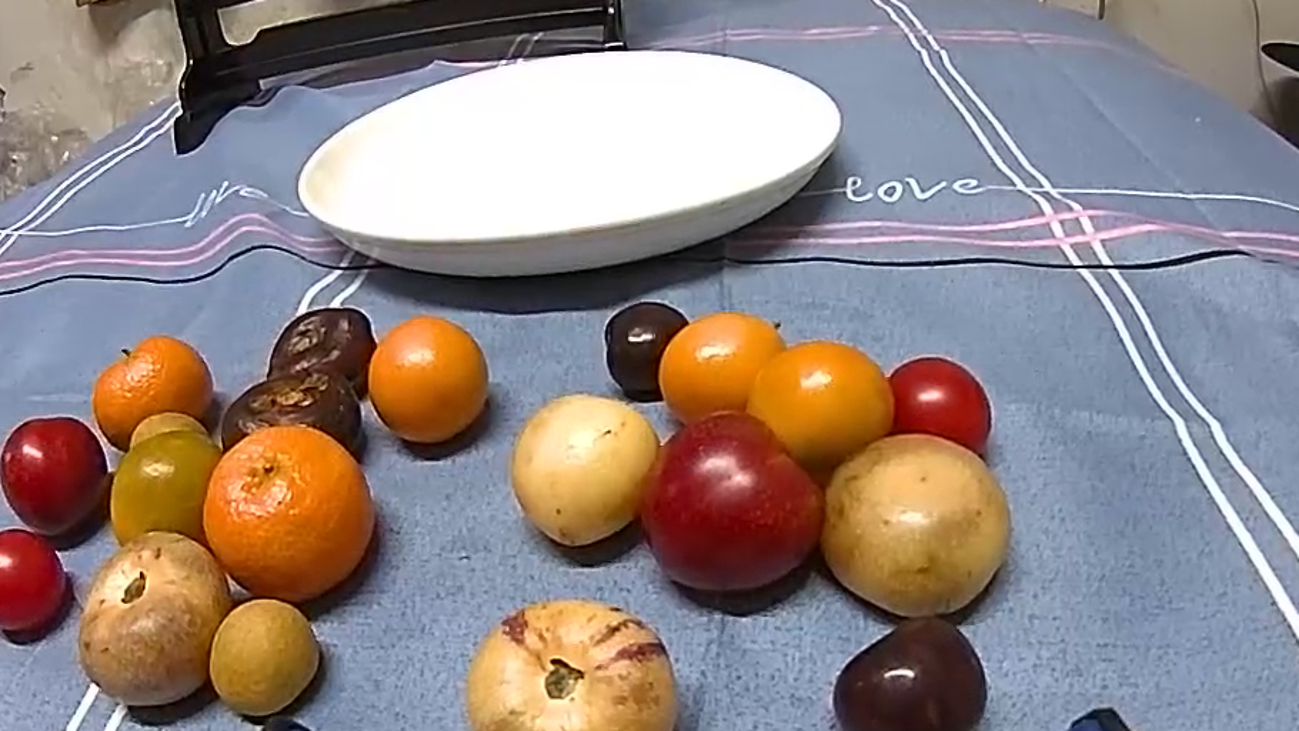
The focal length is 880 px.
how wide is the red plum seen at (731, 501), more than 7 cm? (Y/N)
N.
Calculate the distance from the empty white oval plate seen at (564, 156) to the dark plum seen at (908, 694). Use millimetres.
They're about 352 mm apart.
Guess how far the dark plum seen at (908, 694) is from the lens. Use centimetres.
I'd estimate 16.4 cm.
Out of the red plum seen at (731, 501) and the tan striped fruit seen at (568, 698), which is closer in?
The tan striped fruit, it seems.
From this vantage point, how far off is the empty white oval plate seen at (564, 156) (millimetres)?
428 mm.
